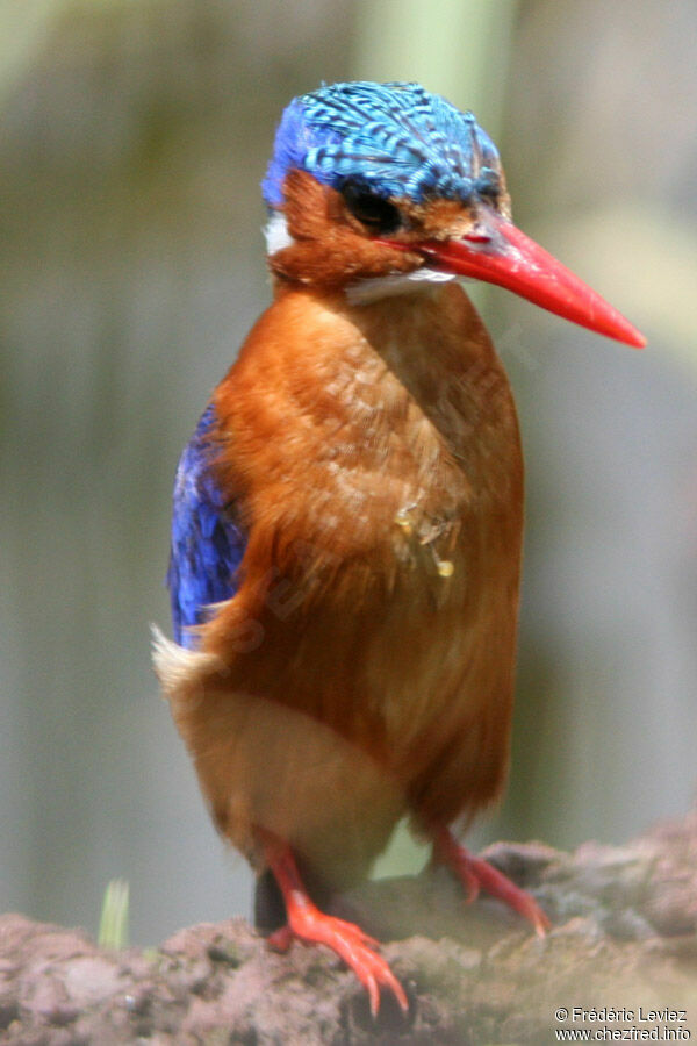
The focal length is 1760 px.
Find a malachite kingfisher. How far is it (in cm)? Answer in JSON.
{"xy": [364, 515], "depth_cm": 17.9}
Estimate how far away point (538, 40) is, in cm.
16.7
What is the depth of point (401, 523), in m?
0.179
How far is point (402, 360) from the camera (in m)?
0.178
